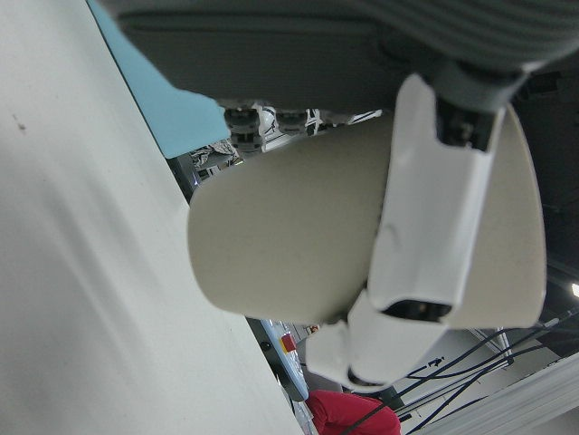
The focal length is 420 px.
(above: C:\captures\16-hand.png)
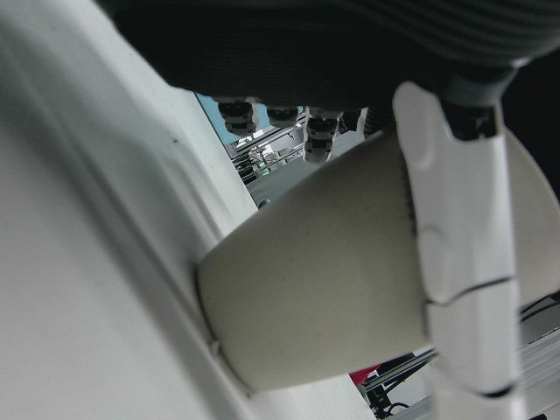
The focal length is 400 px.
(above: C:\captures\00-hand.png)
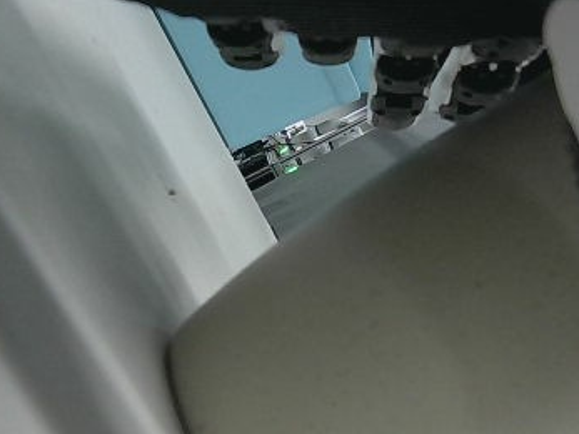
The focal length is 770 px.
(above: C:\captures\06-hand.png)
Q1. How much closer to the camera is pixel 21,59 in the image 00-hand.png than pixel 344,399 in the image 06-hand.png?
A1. 3.8 centimeters

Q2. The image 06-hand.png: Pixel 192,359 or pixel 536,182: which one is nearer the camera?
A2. pixel 536,182

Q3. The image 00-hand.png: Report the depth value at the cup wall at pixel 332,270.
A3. approximately 10.8 centimeters

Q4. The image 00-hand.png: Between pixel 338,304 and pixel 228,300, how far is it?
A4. approximately 3.5 centimeters

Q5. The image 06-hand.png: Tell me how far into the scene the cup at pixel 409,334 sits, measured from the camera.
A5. approximately 13.5 centimeters

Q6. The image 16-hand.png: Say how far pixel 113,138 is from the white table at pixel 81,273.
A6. approximately 17.7 centimeters

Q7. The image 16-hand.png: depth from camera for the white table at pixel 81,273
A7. approximately 20.6 centimeters

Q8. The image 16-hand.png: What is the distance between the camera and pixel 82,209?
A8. approximately 23.8 centimeters

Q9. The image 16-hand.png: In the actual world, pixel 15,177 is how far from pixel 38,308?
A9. approximately 6.4 centimeters

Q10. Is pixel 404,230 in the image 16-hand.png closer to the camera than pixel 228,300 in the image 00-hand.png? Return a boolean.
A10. true

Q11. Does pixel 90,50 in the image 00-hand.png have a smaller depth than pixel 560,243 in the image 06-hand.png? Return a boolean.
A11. false

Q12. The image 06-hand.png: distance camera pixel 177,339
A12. approximately 16.5 centimeters

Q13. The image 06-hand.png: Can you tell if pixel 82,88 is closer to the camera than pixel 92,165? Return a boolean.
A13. false

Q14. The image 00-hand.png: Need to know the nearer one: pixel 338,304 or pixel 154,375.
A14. pixel 154,375

